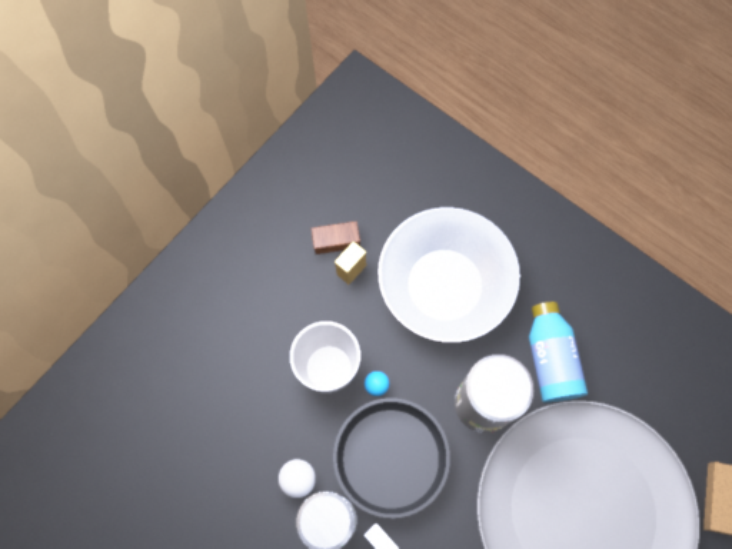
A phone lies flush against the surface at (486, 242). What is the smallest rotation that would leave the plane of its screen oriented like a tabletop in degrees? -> 52
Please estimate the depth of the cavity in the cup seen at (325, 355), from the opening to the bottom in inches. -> 2.7
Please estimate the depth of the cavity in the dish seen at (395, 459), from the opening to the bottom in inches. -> 1.1
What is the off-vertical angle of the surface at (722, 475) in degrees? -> 88
